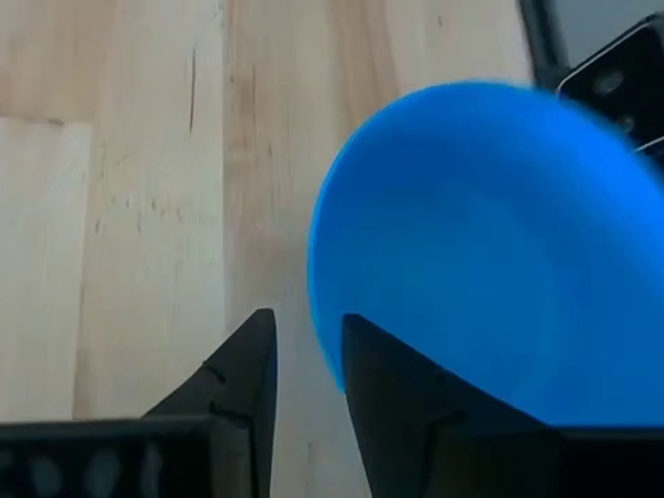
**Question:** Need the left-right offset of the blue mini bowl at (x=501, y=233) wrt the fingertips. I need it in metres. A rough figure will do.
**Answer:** Right 0.08 m.

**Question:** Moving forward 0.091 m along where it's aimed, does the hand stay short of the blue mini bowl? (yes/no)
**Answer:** No.

